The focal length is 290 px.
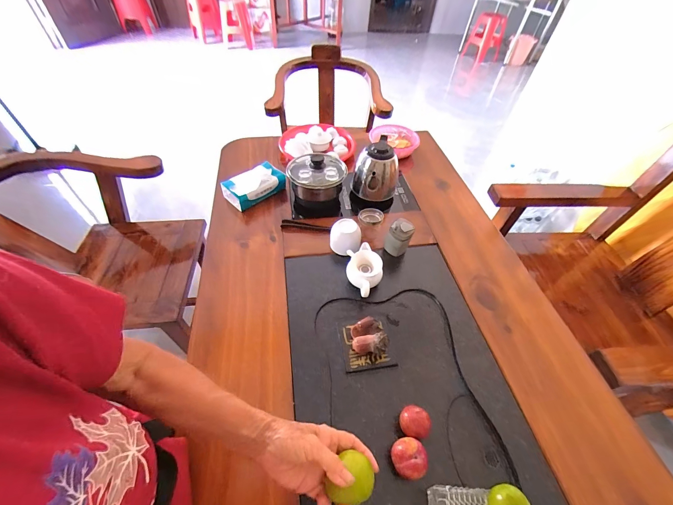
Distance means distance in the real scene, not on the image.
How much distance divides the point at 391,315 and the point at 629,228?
1274 millimetres

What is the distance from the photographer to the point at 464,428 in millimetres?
496

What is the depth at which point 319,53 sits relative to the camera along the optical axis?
1.598 metres

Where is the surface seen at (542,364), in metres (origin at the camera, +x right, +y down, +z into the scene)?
(0.400, 0.218, 0.563)

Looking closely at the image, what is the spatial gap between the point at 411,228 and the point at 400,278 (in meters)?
0.121

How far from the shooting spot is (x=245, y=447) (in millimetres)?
332

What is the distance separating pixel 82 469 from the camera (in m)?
0.212

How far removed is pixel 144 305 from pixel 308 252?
0.636 metres

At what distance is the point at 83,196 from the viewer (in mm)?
2131

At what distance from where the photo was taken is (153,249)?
124.0cm

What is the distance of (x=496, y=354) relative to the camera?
0.571 metres

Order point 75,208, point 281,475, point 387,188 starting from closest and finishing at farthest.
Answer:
1. point 281,475
2. point 387,188
3. point 75,208

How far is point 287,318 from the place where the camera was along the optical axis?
598mm

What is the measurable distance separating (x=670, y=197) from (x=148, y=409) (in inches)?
66.91

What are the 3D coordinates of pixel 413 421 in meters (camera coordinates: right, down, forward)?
(0.124, 0.272, 0.465)

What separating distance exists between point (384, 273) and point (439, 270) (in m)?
0.132

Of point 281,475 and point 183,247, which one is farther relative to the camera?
point 183,247

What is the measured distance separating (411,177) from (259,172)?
498mm

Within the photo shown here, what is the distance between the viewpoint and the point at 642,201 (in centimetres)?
108.0

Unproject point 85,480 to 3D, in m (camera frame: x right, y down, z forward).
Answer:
(-0.185, 0.168, 0.213)

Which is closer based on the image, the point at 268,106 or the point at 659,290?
the point at 659,290

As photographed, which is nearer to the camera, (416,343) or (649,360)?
(416,343)

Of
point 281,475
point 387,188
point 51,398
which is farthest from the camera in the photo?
point 387,188
